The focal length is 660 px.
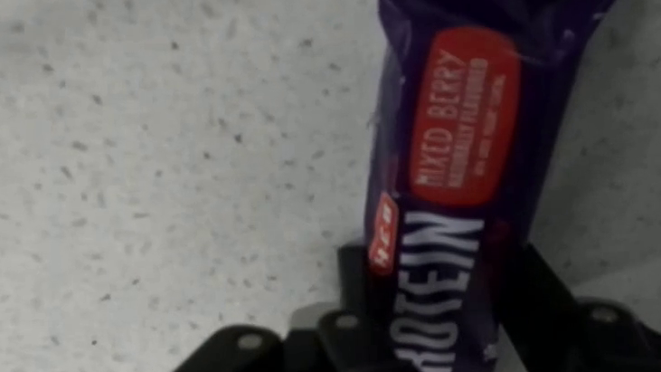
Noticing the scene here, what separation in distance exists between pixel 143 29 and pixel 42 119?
0.031 metres

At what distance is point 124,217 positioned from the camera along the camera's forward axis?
0.521 feet

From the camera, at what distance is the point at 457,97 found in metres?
0.120

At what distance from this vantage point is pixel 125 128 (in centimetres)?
14.7

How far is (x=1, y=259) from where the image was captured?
16.3 cm

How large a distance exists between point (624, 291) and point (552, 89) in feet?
0.279

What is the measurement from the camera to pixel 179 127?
0.484 feet

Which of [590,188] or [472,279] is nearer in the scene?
[472,279]

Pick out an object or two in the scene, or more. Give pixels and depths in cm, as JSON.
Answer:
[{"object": "candy bar", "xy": [465, 114], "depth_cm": 12.1}]

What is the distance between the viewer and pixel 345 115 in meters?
0.149

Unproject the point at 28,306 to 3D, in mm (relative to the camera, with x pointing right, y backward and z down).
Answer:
(-79, -170, 32)

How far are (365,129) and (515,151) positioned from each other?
37 millimetres

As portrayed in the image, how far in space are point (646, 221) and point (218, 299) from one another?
0.365ft

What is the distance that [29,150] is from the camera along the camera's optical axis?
14.9 centimetres

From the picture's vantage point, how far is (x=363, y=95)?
0.146 metres

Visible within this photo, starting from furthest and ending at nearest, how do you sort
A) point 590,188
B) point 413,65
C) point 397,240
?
1. point 590,188
2. point 397,240
3. point 413,65

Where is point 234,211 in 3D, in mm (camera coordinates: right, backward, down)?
(-23, -160, 6)

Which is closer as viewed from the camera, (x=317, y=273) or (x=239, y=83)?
(x=239, y=83)
